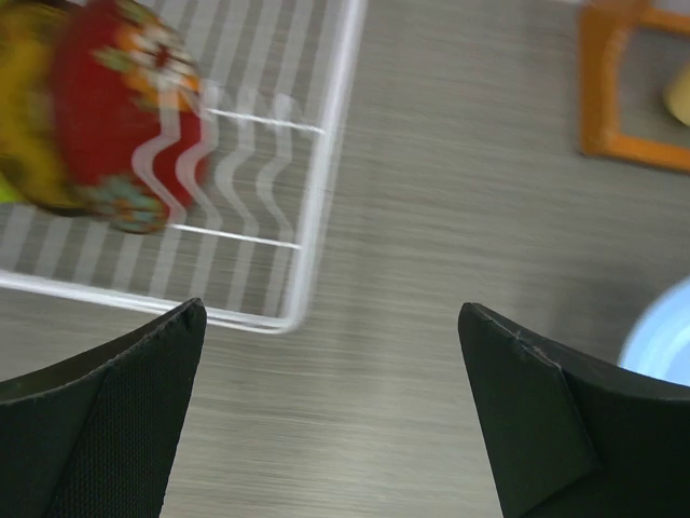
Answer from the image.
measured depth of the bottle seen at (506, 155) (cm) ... Not in view
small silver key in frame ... No
the spot at (607, 269) depth value (cm) ... 39.0
depth reading for the rack seen at (323, 140) (cm) ... 39.5
the spot at (389, 390) observed depth (cm) ... 34.5
